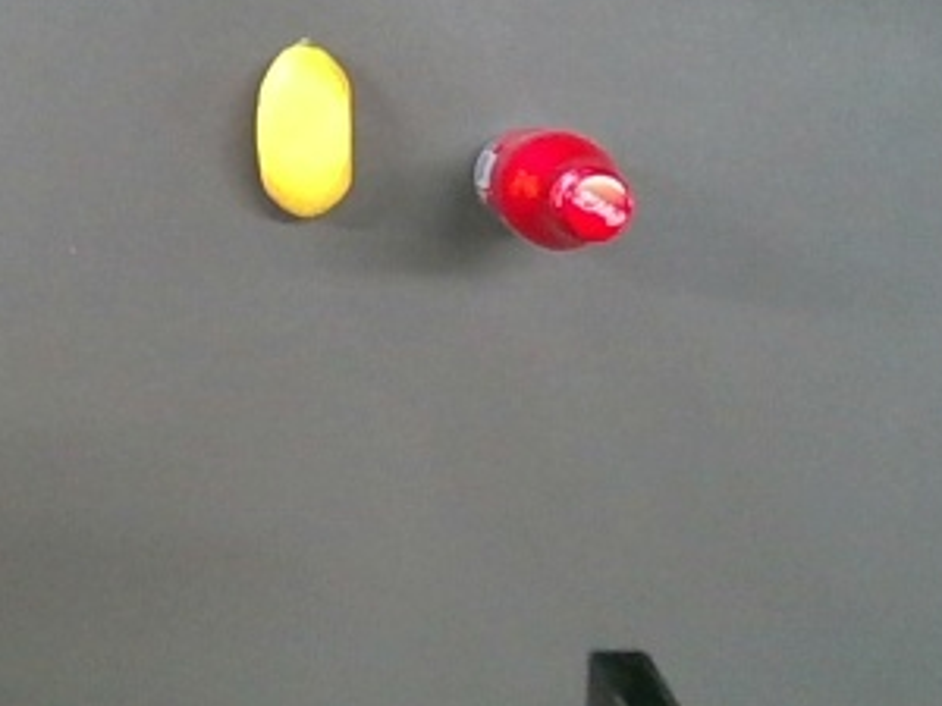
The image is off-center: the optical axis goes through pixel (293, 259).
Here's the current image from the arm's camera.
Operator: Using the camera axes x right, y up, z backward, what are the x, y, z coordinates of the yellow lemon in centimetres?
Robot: (0.4, 6.1, -57.6)
